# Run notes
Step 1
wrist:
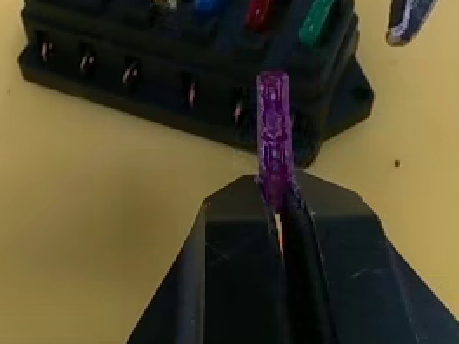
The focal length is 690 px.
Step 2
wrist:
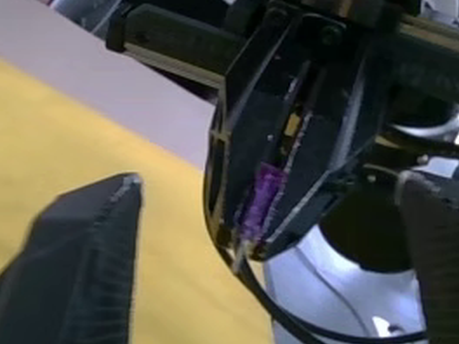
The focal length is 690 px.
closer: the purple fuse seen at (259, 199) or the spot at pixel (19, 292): the spot at pixel (19, 292)
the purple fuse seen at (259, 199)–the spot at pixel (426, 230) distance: 35 millimetres
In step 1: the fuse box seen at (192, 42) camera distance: 173 millimetres
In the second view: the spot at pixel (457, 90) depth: 174 millimetres
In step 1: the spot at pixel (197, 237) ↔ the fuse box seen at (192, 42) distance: 105 millimetres
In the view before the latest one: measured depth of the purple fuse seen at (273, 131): 94 millimetres
